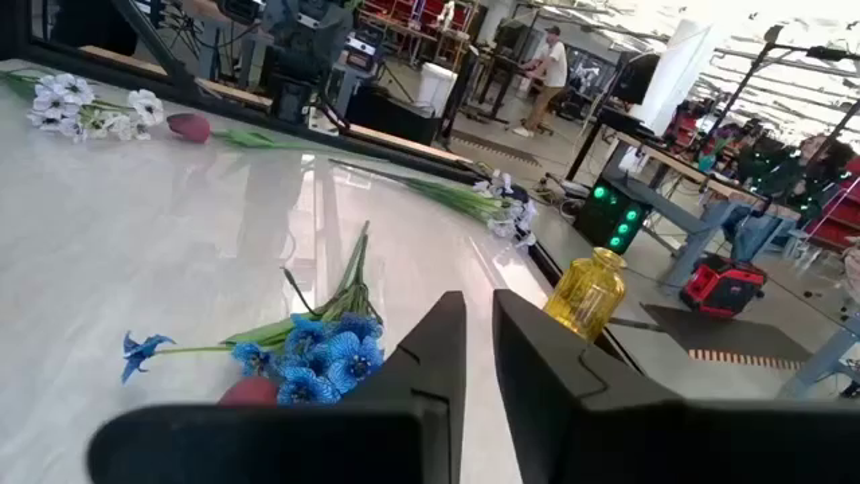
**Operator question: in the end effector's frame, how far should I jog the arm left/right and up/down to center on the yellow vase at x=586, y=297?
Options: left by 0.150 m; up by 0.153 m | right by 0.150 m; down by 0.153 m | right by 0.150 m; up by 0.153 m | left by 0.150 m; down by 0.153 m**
right by 0.150 m; down by 0.153 m

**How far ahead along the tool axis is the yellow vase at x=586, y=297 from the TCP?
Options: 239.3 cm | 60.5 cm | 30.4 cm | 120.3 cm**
30.4 cm

